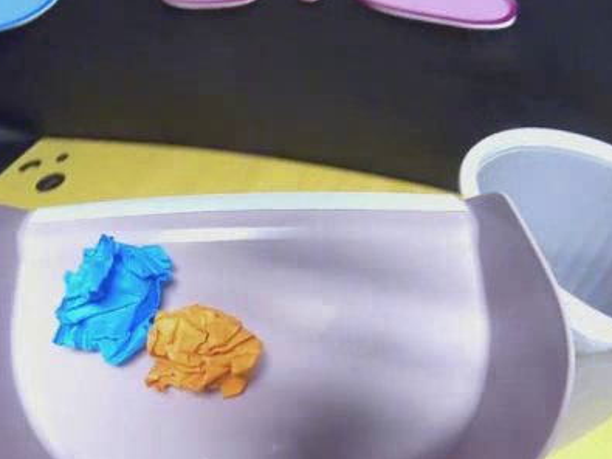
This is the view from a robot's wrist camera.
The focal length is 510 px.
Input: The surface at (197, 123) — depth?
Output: 62.2 cm.
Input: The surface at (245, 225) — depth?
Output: 19.0 cm.
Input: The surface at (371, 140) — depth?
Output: 57.9 cm.
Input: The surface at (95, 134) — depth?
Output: 67.9 cm.
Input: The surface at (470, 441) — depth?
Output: 14.2 cm.
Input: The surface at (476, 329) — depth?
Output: 17.5 cm.
